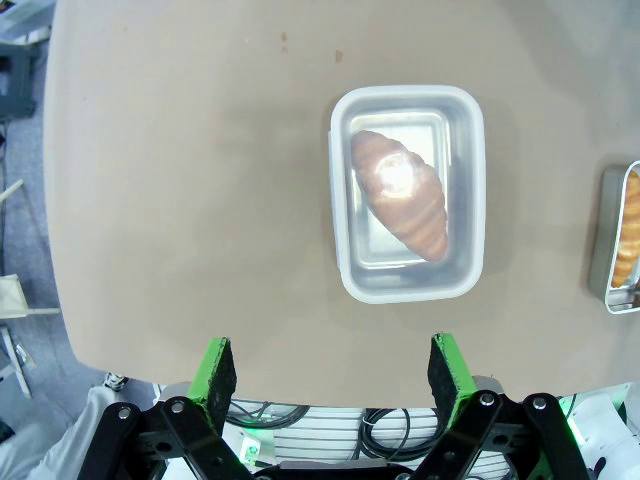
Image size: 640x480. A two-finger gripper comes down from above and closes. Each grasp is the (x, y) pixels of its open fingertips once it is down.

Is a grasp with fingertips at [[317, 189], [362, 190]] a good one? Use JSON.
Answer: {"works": false, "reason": "blocked"}

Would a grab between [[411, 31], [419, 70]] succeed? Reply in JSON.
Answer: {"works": false, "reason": "misses"}

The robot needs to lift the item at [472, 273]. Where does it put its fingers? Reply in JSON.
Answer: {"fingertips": [[448, 182], [490, 199]]}

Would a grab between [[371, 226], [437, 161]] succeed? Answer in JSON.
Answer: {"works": true}

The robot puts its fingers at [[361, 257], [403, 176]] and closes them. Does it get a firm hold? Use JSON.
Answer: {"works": false, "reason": "finger_hits_object"}

